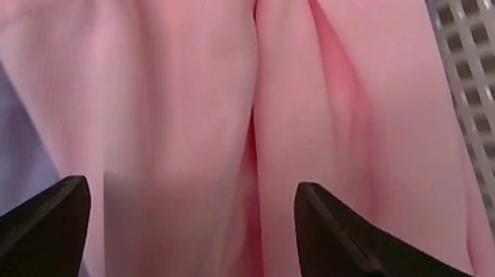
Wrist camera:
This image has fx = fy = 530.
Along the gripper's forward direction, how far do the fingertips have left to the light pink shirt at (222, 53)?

~4.1cm

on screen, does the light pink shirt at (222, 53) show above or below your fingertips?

above

